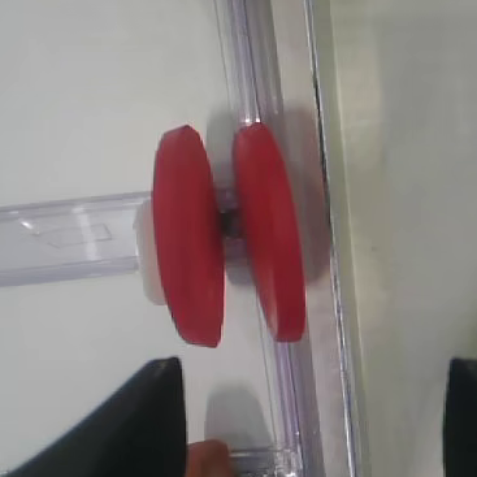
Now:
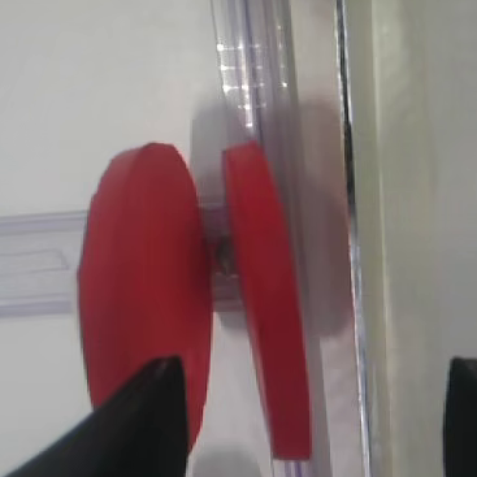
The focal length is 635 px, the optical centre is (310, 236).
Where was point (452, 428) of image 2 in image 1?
on the gripper
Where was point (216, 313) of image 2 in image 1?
[226, 271]
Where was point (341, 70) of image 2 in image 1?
[314, 87]
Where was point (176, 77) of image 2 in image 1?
[196, 93]
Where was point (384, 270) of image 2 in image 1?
[350, 233]
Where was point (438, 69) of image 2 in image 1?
[382, 83]
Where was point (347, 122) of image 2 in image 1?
[319, 123]
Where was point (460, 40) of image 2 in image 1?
[396, 63]
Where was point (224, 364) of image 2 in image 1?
[231, 314]
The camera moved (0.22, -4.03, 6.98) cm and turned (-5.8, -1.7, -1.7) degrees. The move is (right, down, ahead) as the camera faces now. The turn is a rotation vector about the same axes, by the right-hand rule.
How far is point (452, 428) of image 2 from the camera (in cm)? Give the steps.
Same point in image 1: it moves with the camera, so can't triangulate
Depth by eye ≈ 11.3 cm
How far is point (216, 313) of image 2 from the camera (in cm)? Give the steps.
Same point in image 1: (226, 271)
Lens distortion: small
Without the rotation = (226, 271) rotated by (5.8, 1.7, 1.7) degrees = (245, 204)
Shift in y = 204 − 313 = -109 px
Pixels from centre = 204 − 236 = -32 px
Depth = (focal length × move down − pixels from centre × move ahead) ÷ shift = (635 × (-4.03) − (-32) × 6.98) ÷ (-109) = (-2559.05 − (-223.36)) ÷ (-109) = -2335.69 ÷ (-109) = 21.4 cm
